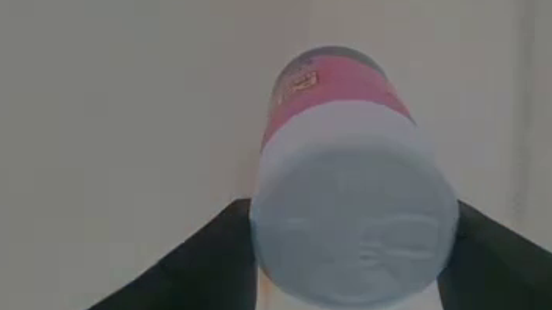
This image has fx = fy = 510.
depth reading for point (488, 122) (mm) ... 232
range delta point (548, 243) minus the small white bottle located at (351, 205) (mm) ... 169
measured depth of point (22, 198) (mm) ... 200
